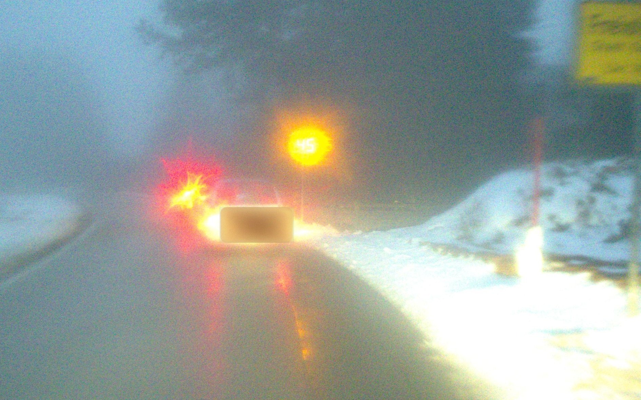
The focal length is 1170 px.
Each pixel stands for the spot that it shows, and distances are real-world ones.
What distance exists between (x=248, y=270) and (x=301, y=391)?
13064 millimetres

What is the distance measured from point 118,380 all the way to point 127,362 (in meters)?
0.85

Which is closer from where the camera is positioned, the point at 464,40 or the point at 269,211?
the point at 269,211

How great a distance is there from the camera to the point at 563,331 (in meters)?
8.76

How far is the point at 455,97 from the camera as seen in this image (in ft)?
88.0

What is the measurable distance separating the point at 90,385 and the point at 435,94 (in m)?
19.3

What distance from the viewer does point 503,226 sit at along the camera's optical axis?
19.9 m

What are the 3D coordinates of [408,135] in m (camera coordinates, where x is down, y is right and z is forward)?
(-1.50, 2.07, 27.29)

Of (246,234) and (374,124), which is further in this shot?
(374,124)

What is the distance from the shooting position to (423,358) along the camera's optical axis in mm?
9660

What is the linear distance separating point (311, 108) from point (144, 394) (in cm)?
2627

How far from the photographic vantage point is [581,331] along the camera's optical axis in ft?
28.6

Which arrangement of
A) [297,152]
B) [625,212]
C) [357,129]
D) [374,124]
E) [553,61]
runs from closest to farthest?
[553,61] < [625,212] < [374,124] < [357,129] < [297,152]

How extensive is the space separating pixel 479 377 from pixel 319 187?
25955mm

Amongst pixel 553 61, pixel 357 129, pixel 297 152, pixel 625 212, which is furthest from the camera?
pixel 297 152

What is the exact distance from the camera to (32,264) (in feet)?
64.8

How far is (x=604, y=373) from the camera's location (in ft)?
24.1

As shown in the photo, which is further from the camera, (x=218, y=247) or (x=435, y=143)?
(x=435, y=143)

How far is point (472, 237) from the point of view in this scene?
62.5ft

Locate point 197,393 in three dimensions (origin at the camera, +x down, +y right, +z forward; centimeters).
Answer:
(133, -85, 804)

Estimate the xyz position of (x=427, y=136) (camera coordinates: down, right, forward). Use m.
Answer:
(-1.49, 2.51, 27.43)

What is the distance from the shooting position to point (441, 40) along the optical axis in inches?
1063

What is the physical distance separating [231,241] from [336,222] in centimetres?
1012
